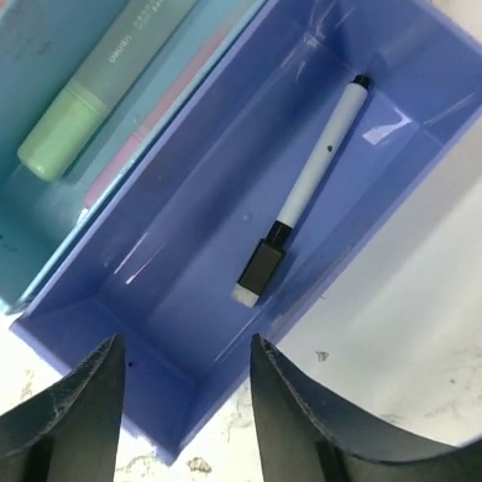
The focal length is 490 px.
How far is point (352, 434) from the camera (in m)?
0.077
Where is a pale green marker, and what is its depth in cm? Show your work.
Pixel: (155, 11)
Edges: (88, 56), (129, 88)
Size in pixels = sqrt((129 - 88)^2 + (88 - 56)^2) = 52 px
Actual size ≈ 2.3 cm
Distance from the camera = focal length * actual size / size in pixels = 490 * 2.3 / 52 = 21.7 cm
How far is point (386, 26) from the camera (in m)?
0.168
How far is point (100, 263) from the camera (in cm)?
20.3
